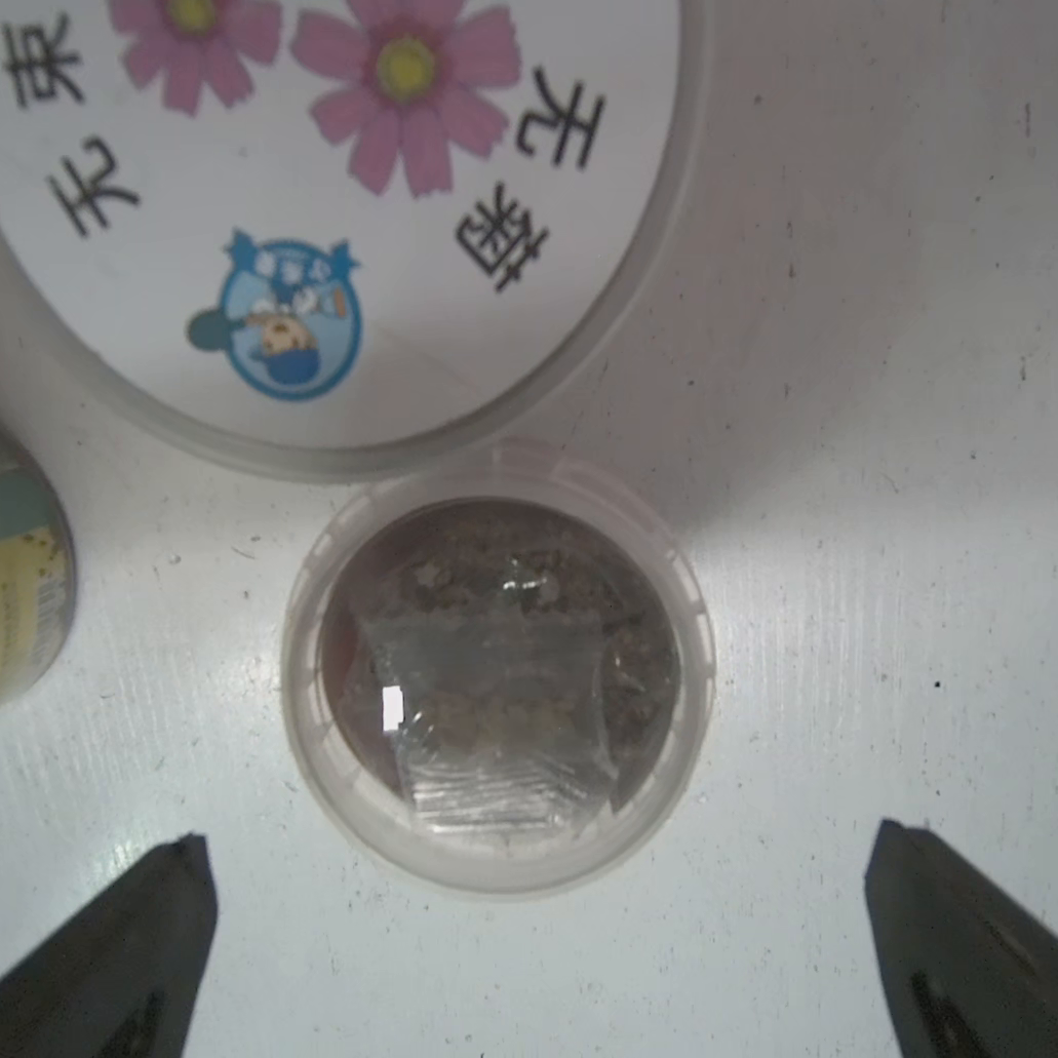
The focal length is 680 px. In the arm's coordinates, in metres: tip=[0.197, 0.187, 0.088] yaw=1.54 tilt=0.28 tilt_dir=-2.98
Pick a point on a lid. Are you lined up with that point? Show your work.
Lid: at (303, 72)
Going straight down, the gripper lands at: (518, 628)
Offset right in the image ≈ -0.021 m
Offset up in the image ≈ 0.091 m
Image right, in the arm's axes = (cos(yaw), sin(yaw)) = (cos(1.54), sin(1.54)) = (0.031, 1.000)
Image up, in the arm's axes = (-sin(yaw), cos(yaw)) = (-1.000, 0.031)
Move = offset right × image right + offset up × image up = -0.021 × (0.031, 1.000) + 0.091 × (-1.000, 0.031) = (-0.092, -0.018) m
New position = tip + move = (0.197, 0.187) + (-0.092, -0.018) = (0.105, 0.169) m
Length of the move = √((-0.092)² + (-0.018)²) = 0.094 m
Lined up (within 0.02 m)? 0.094 ≥ 0.02, so no
